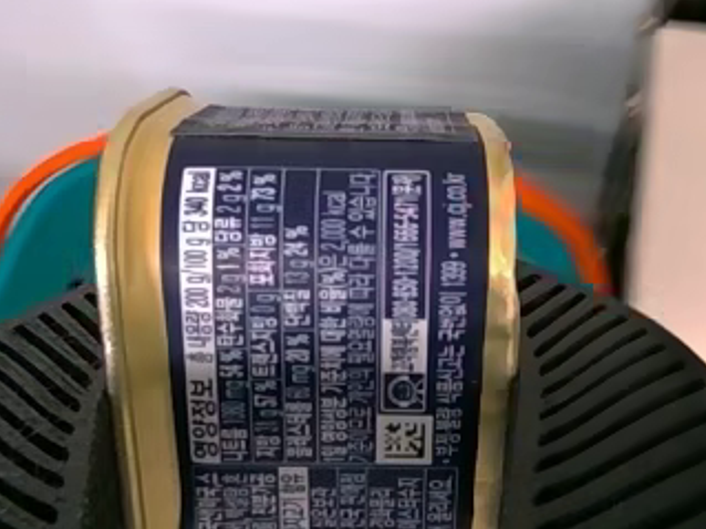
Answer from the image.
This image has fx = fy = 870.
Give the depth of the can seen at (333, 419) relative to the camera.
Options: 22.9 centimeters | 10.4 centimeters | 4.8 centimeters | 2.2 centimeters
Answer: 10.4 centimeters
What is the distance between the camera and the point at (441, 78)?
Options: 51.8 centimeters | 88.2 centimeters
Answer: 51.8 centimeters
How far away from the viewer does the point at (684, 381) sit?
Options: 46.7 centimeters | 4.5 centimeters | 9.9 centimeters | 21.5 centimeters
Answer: 9.9 centimeters
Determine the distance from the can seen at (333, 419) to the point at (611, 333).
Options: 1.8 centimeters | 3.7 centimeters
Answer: 3.7 centimeters
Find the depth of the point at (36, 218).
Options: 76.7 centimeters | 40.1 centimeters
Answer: 40.1 centimeters
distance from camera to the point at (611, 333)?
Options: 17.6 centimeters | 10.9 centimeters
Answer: 10.9 centimeters
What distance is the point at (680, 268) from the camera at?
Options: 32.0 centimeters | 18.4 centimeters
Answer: 32.0 centimeters
